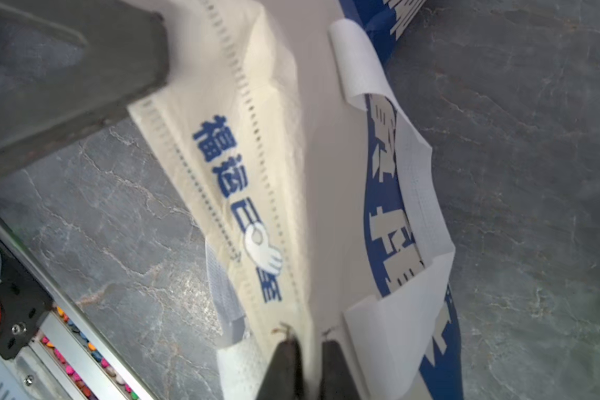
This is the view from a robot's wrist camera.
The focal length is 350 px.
> Where along the depth axis is the bag located at [286, 142], counting from the camera? I need it in cm. Number only.
8.8
